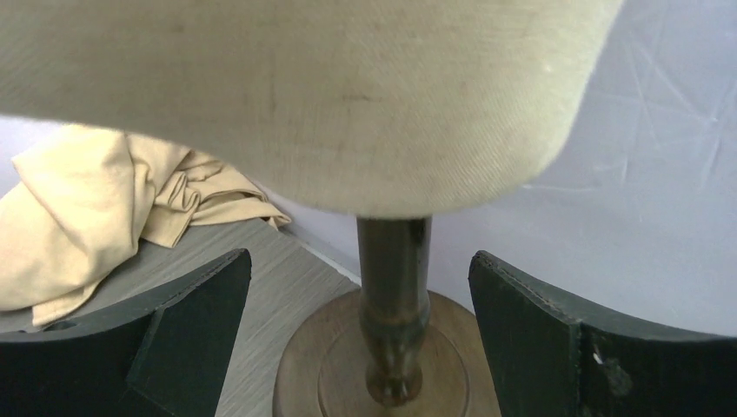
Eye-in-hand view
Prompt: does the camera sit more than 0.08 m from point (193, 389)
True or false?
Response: true

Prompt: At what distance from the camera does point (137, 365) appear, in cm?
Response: about 7.6 cm

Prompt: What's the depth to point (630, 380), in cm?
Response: about 6.0 cm

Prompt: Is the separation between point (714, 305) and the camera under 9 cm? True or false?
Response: false

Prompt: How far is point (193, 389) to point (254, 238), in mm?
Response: about 277 mm

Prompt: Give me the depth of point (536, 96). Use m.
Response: about 0.069 m

